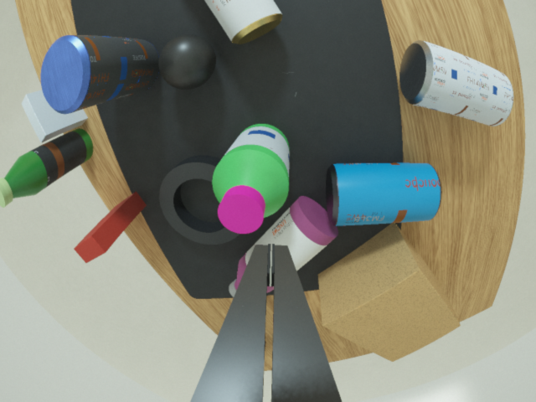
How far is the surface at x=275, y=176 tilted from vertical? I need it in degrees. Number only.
33
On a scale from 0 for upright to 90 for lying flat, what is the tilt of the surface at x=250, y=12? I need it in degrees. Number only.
83
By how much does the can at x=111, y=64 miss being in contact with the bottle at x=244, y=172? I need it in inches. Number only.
4.7
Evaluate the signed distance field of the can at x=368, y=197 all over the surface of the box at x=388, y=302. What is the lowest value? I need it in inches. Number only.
1.1
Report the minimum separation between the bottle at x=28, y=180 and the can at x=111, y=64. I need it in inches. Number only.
3.7
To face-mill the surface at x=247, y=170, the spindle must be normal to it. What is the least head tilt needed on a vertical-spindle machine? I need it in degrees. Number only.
57
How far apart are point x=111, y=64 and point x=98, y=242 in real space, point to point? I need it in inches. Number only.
7.4
